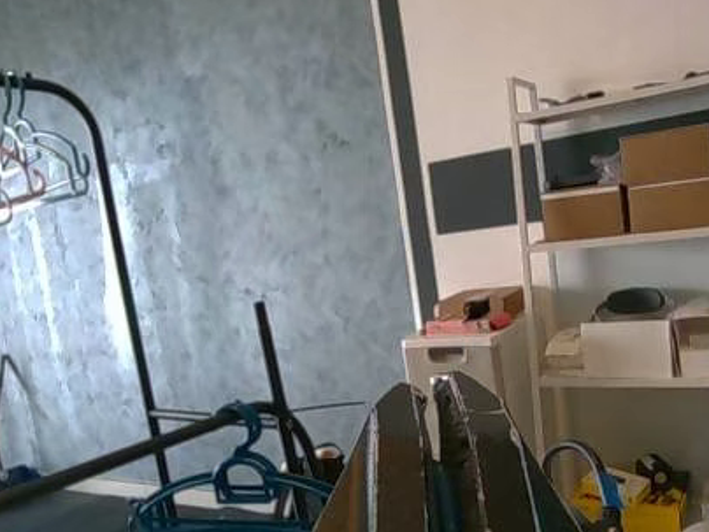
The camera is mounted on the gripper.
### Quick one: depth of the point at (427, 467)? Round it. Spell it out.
eight centimetres

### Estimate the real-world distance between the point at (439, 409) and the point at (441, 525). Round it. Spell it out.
two centimetres

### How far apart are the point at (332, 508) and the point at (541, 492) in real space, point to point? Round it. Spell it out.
two centimetres

